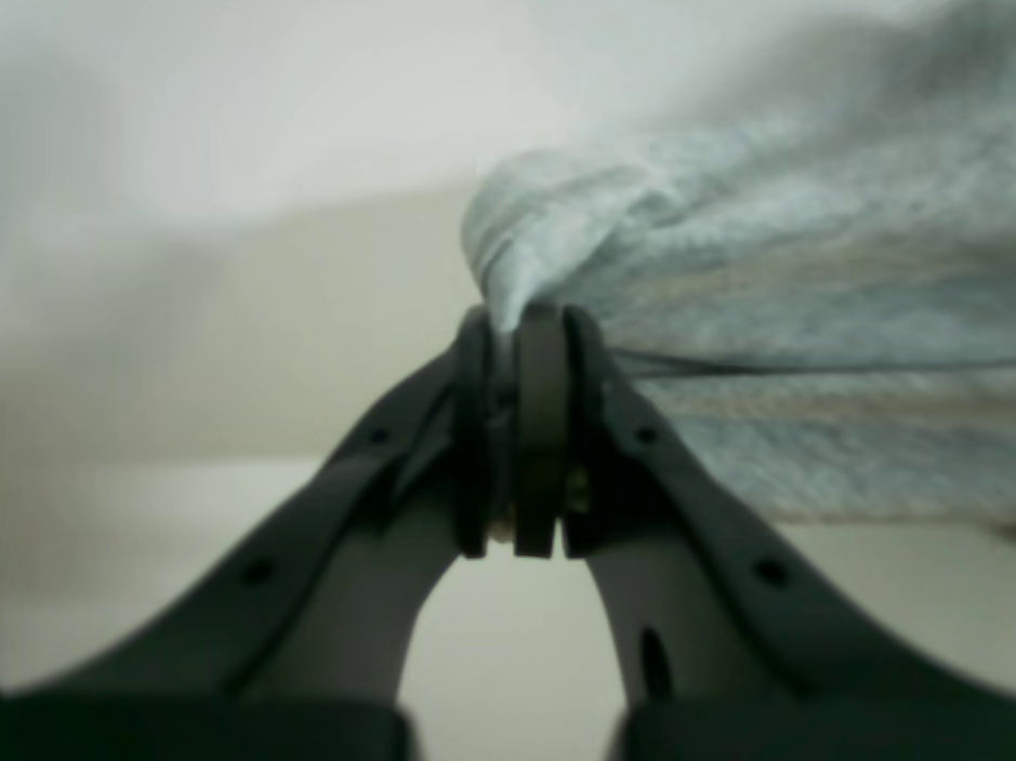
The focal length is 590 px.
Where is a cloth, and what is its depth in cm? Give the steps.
Pixel: (897, 227)
Opposite edges: (833, 82), (833, 519)
Size in the image = 519 - 82 = 437 px
True size ≈ 12.5 cm
Distance = focal length · true size / size in the image = 590 · 12.5 / 437 = 16.9 cm
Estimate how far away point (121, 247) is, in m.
0.209
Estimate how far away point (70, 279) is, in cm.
21.0
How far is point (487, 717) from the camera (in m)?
0.215
